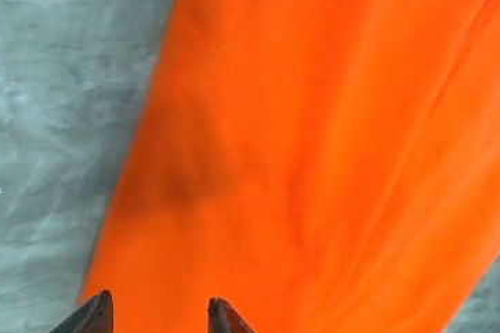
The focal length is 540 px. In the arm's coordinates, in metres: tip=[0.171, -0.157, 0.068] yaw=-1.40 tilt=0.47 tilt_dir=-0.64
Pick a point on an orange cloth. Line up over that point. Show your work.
Orange cloth: pixel (383, 80)
Going straight down, the gripper lands at: (108, 208)
Gap right in the picture ~ 0.105 m
Gap up in the picture ~ 0.040 m
Picture right, in the arm's axes = (cos(yaw), sin(yaw)) = (cos(-1.40), sin(-1.40)) = (0.170, -0.985)
Picture up, in the arm's axes = (-sin(yaw), cos(yaw)) = (0.985, 0.170)
Move = gap right * picture right + gap up * picture up = 0.105 * (0.170, -0.985) + 0.040 * (0.985, 0.170) = (0.057, -0.097) m
New position = tip + move = (0.171, -0.157) + (0.057, -0.097) = (0.228, -0.254) m
Distance to move = sqrt(0.057**2 + (-0.097)**2) = 0.113 m
Already lined up (within 0.02 m)? 0.113 >= 0.02, so no
